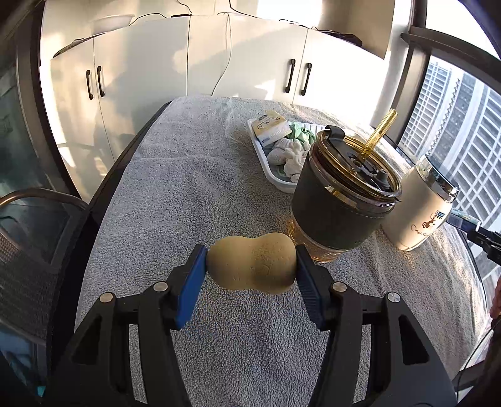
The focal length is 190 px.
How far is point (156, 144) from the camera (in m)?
0.308
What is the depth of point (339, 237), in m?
0.140
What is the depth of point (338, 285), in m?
0.074
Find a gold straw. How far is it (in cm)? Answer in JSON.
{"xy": [387, 122], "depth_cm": 11.6}
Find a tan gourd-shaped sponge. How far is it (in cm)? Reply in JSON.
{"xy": [261, 263], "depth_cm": 10.1}
